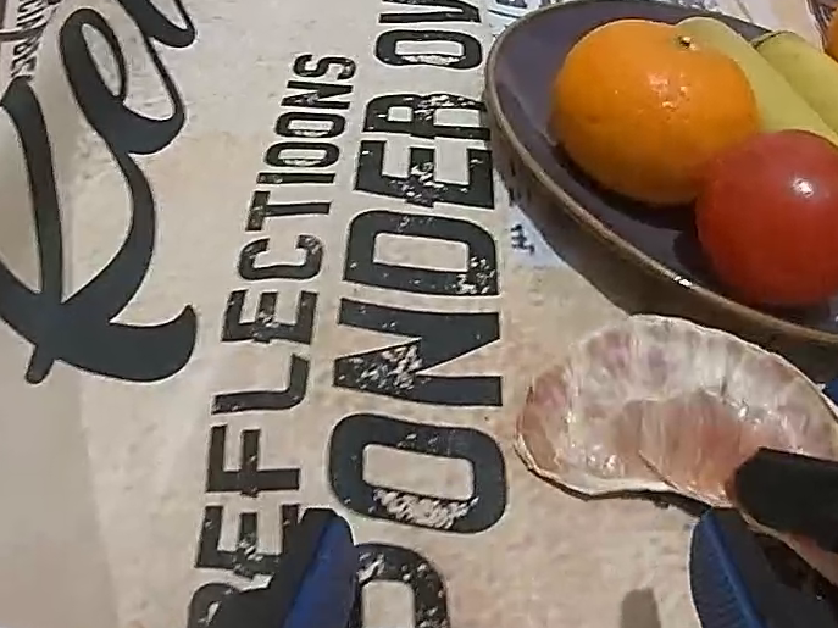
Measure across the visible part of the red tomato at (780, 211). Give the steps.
Actual span: about 4.6 cm
Edges: (745, 140), (825, 300)
Apparent span = sqrt((825 - 745)^2 + (300 - 140)^2) = 179 px
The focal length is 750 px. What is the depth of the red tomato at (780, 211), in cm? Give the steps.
Distance = focal length * actual span / apparent span = 750 * 4.6 / 179 = 19.3 cm
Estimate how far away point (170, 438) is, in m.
0.157
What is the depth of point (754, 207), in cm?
17.7
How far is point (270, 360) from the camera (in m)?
0.173
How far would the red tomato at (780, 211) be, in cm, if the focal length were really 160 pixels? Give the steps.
Distance = focal length * actual span / apparent span = 160 * 4.6 / 179 = 4.1 cm
